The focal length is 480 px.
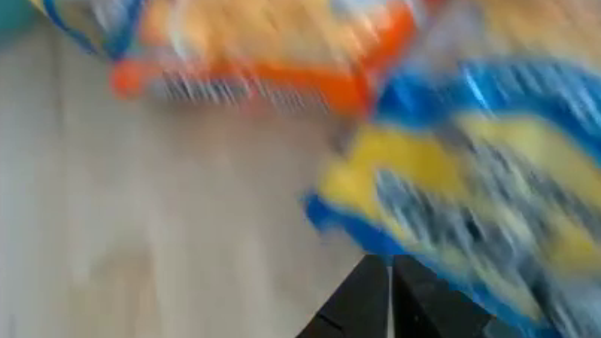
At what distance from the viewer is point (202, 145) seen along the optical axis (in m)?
0.22

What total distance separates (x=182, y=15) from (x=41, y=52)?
0.14 meters

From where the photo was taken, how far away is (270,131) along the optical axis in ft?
0.69

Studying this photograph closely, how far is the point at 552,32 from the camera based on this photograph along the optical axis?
0.460ft

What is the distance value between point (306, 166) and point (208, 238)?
0.05 m

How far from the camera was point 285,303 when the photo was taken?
0.586ft

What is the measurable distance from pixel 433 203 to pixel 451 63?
0.04 meters

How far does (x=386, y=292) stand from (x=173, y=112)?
17.8cm

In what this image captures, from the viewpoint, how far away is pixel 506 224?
0.13 metres

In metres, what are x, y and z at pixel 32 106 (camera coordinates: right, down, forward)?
(-0.145, -0.033, 0.283)

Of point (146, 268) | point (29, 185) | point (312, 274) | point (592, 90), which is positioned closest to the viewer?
point (592, 90)

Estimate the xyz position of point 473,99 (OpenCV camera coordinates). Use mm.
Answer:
(52, -21, 143)

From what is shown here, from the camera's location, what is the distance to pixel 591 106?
0.12m

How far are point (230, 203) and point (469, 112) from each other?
0.347ft

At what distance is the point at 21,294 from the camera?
23.4 cm

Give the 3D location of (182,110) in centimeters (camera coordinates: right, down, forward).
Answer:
(-5.4, -2.7, 23.6)

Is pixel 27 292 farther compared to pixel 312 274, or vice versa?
pixel 27 292

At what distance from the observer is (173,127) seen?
23.4cm

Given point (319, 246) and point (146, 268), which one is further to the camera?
point (146, 268)

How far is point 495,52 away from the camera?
14.4cm

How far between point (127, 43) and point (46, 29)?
5.07 inches

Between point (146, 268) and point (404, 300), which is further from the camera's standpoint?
point (146, 268)

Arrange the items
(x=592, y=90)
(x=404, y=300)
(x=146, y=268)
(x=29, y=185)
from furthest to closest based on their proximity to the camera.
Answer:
(x=29, y=185), (x=146, y=268), (x=592, y=90), (x=404, y=300)
